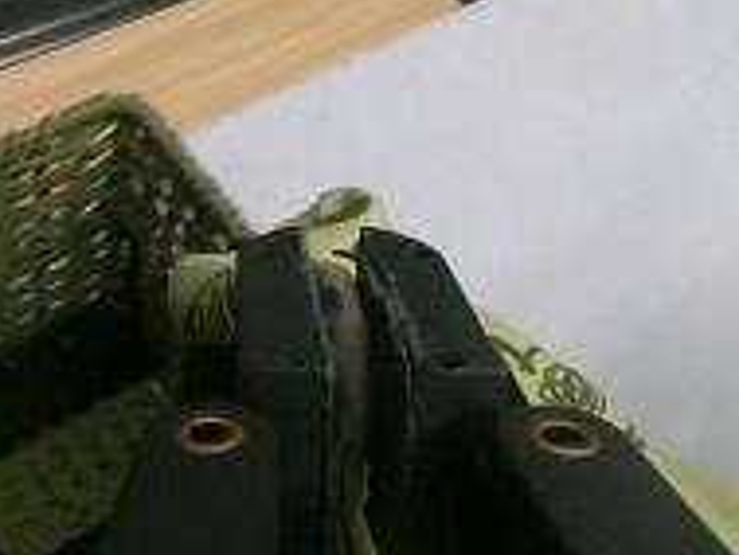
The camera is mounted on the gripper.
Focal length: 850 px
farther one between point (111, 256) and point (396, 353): Point (111, 256).
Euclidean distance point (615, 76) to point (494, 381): 46 centimetres.
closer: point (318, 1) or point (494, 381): Point (494, 381).
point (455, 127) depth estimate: 45 centimetres.
